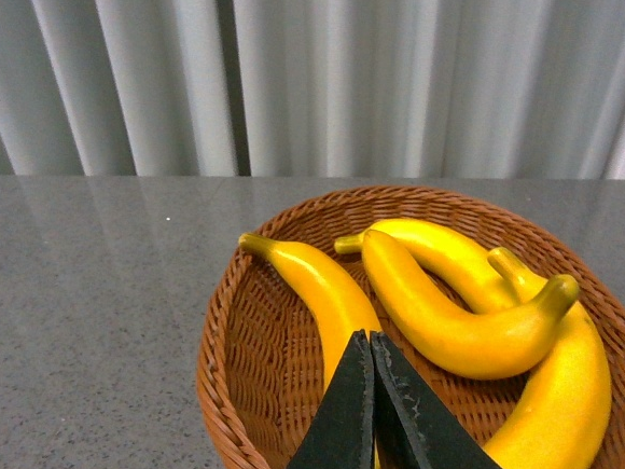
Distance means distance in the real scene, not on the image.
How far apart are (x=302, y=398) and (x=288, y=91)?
44.2cm

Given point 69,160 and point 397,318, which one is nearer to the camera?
point 397,318

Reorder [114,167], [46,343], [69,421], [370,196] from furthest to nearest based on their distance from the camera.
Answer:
[114,167] > [370,196] > [46,343] > [69,421]

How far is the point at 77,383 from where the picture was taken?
0.978 feet

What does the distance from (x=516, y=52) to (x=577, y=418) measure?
0.486m

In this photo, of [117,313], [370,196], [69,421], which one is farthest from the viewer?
[370,196]

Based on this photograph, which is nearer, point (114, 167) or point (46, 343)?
point (46, 343)

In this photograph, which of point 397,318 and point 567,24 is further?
point 567,24

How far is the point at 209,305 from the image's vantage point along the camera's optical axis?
0.906 feet

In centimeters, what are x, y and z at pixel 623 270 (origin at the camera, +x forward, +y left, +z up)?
(40.2, -29.8, -3.4)

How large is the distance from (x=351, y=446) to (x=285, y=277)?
26.6cm

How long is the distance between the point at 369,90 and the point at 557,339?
1.432 feet

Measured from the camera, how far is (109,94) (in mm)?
604

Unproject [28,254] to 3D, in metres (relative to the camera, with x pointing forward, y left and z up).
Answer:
(0.455, 0.301, -0.022)

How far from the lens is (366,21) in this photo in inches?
21.27

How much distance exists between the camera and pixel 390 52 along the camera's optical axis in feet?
1.854

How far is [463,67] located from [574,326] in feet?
1.413

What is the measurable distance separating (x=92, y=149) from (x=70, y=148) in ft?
0.182

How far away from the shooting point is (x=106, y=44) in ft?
1.881

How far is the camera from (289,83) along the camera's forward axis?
58.9 cm

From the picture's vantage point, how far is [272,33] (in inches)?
21.50

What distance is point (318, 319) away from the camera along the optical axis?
296mm

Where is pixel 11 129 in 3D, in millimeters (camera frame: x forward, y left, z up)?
(618, 431, 150)
